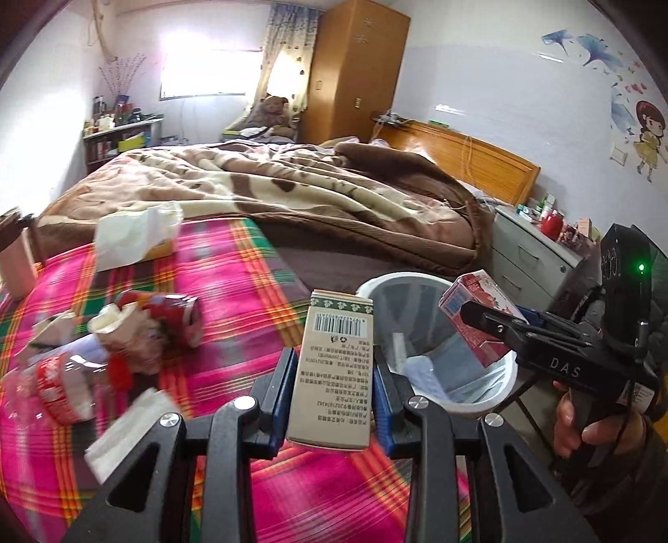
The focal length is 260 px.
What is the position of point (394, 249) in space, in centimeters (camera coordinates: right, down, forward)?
(16.5, -9.9, 64.0)

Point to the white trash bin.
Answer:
(497,389)

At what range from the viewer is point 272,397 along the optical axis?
8.3 cm

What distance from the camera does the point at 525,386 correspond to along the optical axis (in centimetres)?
67.4

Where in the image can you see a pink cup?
(17, 259)

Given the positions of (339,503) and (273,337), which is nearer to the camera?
(339,503)

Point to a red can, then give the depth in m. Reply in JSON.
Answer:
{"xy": [175, 309], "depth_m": 0.193}

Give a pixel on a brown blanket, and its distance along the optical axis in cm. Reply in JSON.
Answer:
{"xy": [313, 188], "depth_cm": 70.7}

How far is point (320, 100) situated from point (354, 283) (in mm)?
2040

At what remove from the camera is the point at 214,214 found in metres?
0.544

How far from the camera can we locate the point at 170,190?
63.4cm

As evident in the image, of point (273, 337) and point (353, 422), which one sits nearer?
point (353, 422)

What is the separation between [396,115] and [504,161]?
0.949m

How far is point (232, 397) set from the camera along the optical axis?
0.193 metres

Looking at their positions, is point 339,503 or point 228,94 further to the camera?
point 228,94

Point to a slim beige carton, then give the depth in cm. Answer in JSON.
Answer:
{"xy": [334, 368], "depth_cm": 9.7}

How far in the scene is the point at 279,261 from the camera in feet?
1.200

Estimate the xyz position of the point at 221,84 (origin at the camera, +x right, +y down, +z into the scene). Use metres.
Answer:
(-1.046, -1.975, 1.732)

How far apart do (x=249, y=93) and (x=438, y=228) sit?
7.668 feet

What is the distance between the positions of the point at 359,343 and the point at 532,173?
1.394 metres

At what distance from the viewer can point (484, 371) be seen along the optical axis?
318mm

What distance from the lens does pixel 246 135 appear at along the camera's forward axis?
73.87 inches

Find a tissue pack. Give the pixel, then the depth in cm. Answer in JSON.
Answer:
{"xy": [134, 234], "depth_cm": 27.5}
